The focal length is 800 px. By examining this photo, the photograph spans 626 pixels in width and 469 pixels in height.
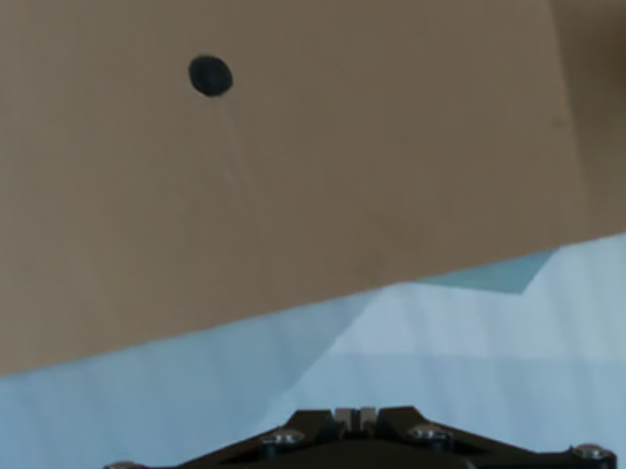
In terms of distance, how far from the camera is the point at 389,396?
0.47 m

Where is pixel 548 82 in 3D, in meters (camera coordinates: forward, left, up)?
(0.396, -0.118, 0.076)

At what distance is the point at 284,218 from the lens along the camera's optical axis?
1.440 feet

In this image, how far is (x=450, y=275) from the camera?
439mm

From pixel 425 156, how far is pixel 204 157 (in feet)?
0.39

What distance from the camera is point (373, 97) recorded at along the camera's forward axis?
16.19 inches

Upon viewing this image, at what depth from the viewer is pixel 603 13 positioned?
38.2cm

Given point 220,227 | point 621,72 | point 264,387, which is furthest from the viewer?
point 264,387

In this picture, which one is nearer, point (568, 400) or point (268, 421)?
point (568, 400)

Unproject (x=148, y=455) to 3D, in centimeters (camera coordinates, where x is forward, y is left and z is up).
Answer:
(50.2, 10.0, -13.5)

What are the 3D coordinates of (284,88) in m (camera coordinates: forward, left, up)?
(0.417, 0.015, 0.076)

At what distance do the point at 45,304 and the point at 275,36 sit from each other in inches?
8.12

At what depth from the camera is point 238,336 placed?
46.9 cm

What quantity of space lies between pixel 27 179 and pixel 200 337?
0.13 metres

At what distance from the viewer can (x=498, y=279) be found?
0.44 meters

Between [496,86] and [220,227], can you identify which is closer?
[496,86]

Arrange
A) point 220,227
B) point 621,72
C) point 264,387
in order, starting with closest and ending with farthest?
point 621,72 < point 220,227 < point 264,387

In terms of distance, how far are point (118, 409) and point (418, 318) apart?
0.19m

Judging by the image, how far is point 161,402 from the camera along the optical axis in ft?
1.61

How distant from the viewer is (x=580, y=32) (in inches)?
15.22

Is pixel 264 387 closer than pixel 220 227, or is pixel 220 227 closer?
pixel 220 227

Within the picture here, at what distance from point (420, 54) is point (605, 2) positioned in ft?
0.30

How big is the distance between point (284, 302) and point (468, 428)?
0.13m
